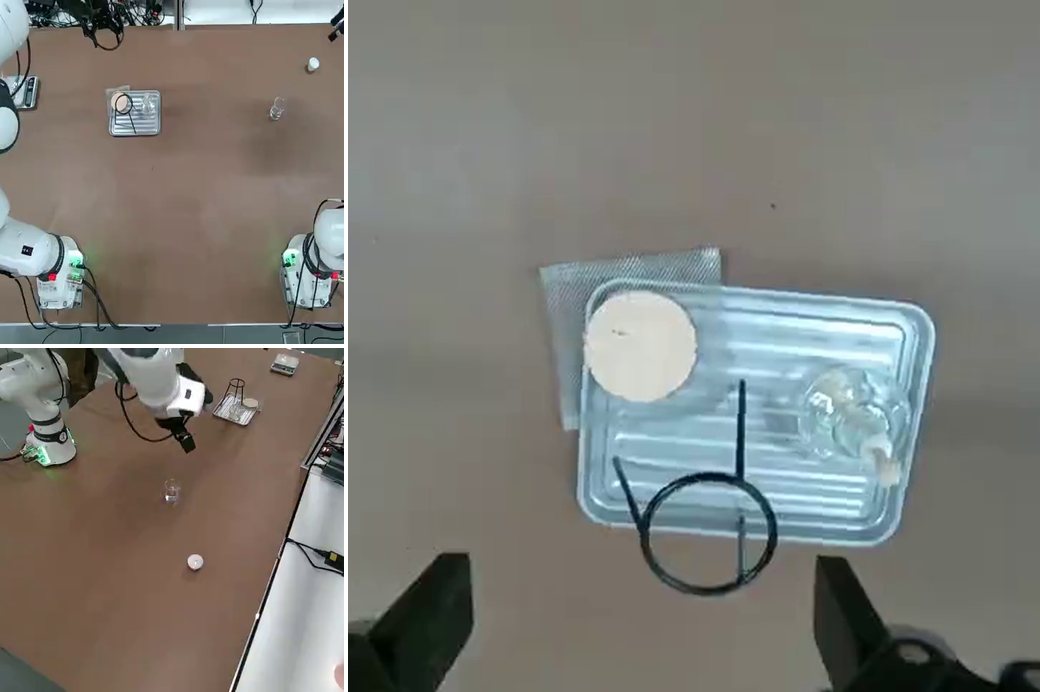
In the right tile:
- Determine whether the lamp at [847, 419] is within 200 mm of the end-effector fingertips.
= no
